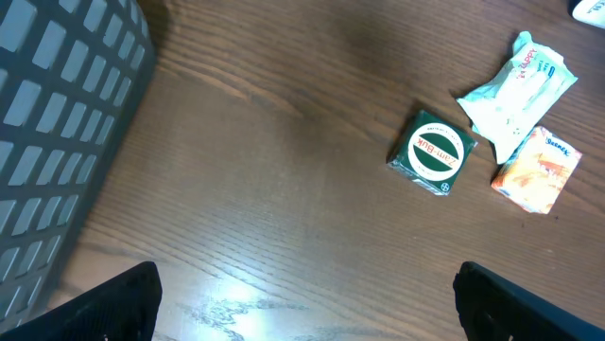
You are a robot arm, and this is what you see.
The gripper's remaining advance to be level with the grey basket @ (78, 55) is five inches.
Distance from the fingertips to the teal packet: nine inches.
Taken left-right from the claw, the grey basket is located six inches to the left.
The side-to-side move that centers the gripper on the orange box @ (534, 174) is nine inches to the right.
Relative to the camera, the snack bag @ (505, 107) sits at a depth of twelve inches.
